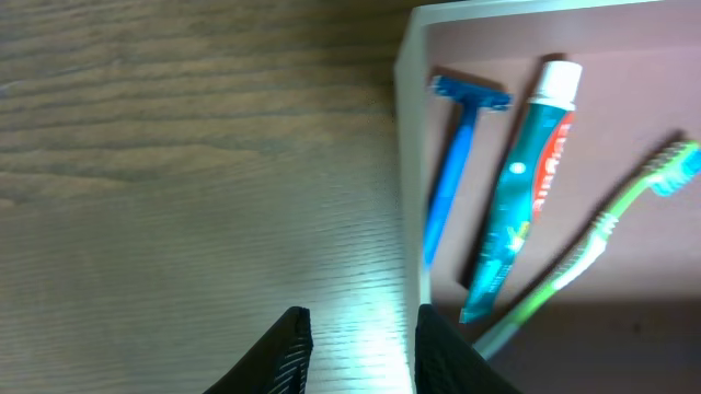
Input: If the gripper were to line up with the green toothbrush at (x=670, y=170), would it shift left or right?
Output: right
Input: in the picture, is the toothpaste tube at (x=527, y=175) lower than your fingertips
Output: no
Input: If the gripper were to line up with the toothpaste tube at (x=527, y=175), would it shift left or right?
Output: right
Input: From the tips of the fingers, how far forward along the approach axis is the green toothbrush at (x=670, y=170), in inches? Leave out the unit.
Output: 4.4
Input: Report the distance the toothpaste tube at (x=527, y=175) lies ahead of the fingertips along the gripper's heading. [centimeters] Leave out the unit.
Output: 10.9
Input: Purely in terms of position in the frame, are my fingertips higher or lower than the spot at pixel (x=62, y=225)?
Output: lower
